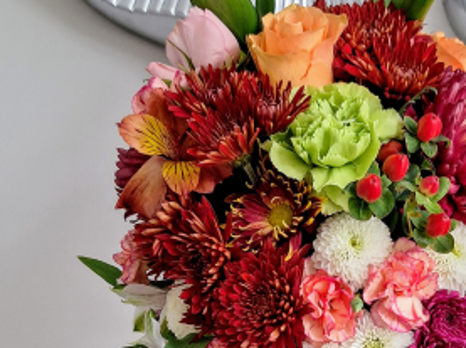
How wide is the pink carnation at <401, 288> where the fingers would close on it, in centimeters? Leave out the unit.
5.5
